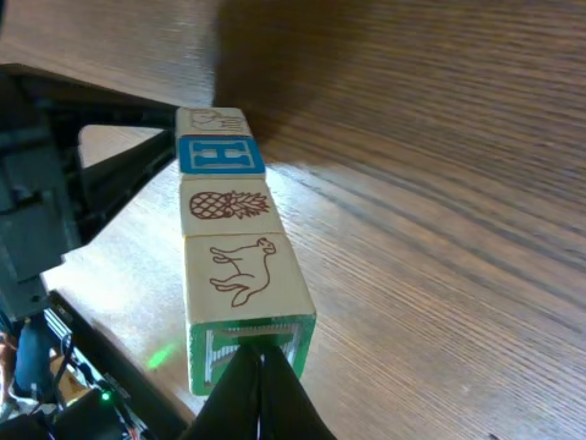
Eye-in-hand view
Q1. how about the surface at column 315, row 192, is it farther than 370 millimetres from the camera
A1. no

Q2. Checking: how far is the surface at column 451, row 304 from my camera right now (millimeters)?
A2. 157 millimetres

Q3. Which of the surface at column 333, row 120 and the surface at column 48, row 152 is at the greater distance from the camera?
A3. the surface at column 333, row 120

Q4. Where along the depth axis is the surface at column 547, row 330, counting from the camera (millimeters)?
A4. 139 millimetres

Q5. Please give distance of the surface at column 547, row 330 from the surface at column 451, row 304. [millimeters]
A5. 30 millimetres

